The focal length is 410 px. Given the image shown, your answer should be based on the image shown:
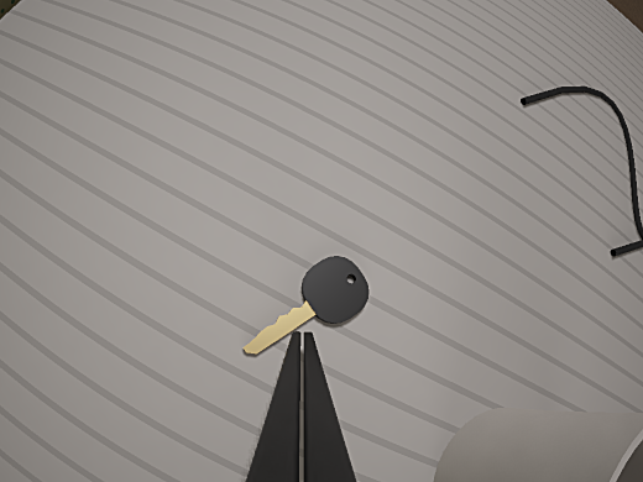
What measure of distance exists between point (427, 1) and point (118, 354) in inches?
11.12

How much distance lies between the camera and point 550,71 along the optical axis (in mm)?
254

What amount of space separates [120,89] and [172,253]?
92mm

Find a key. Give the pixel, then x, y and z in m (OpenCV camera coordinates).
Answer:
(320, 299), at (0.000, 0.024, 0.162)

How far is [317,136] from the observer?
0.621ft

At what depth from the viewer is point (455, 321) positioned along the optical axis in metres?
0.18

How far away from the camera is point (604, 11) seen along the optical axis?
1.082ft

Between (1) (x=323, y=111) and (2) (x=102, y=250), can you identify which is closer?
(2) (x=102, y=250)

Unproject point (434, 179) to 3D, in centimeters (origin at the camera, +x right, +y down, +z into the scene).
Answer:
(5.7, -3.1, 19.6)

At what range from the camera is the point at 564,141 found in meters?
0.23

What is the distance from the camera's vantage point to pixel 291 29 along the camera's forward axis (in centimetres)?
20.9

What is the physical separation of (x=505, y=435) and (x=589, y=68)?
0.31m

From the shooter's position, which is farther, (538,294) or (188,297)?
(538,294)

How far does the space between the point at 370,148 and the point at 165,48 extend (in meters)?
0.12

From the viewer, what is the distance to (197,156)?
0.569 feet

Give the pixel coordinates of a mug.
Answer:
(568, 478)

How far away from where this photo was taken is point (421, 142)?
0.20m

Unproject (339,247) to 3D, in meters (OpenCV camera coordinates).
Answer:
(0.008, 0.003, 0.175)
